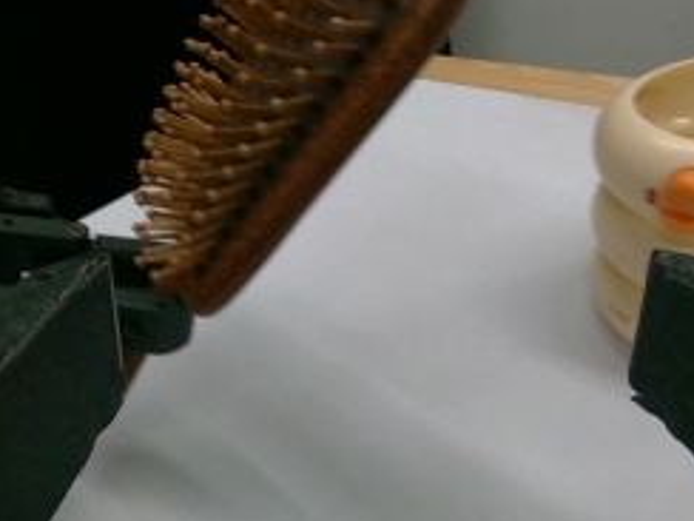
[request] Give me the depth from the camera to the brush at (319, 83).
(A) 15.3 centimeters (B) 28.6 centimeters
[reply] A
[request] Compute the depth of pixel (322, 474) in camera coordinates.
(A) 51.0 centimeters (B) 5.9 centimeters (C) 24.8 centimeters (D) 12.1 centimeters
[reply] C
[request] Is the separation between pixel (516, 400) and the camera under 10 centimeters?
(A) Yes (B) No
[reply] B
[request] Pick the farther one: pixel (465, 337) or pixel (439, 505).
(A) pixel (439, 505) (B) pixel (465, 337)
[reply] B
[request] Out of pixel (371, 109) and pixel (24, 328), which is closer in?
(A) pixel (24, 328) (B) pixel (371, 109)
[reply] A
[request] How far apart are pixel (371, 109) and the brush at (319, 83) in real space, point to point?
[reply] 1.6 centimeters.
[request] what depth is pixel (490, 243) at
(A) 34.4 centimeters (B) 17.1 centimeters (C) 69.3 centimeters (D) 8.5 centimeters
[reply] A
